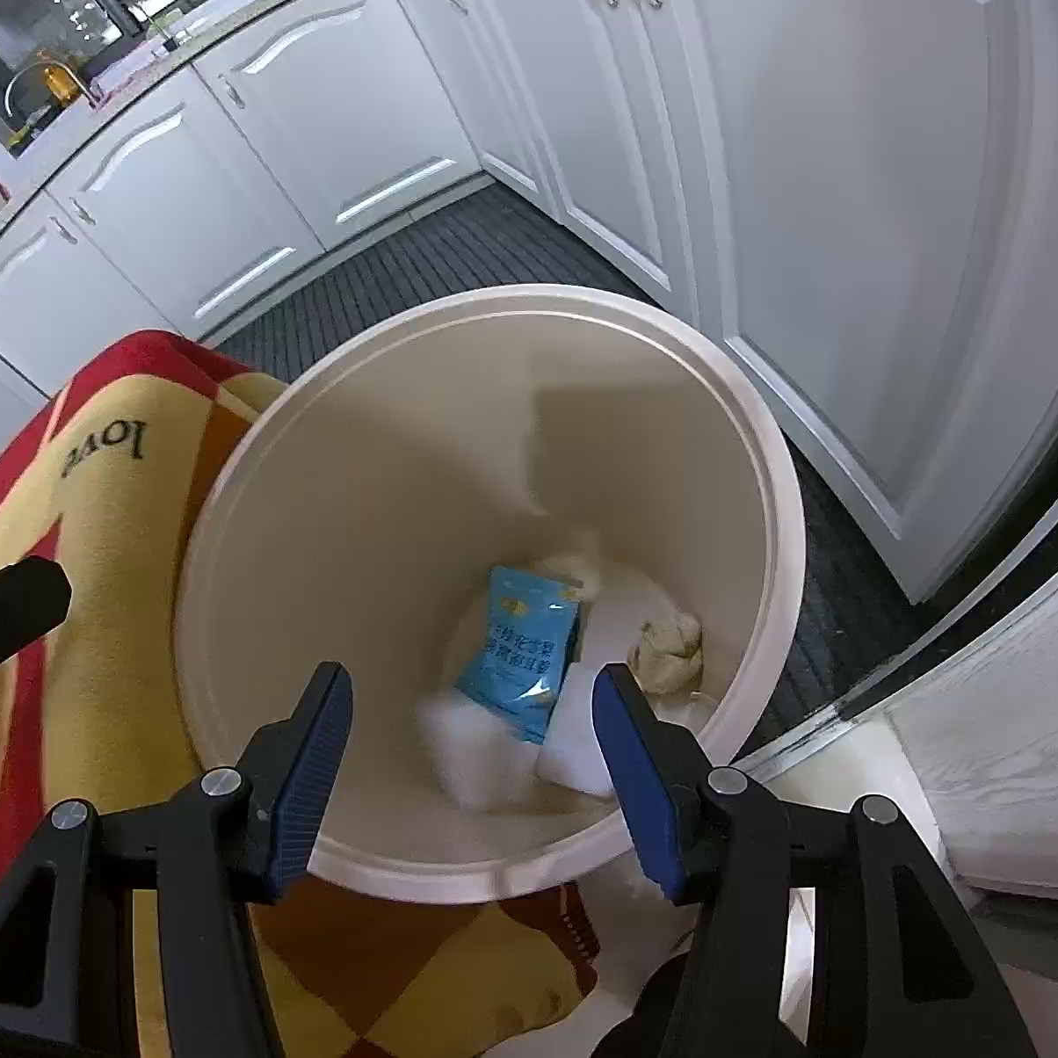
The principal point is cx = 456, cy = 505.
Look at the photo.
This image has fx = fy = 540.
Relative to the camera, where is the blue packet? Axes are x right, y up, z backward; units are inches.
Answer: (1.5, -4.0, -15.5)
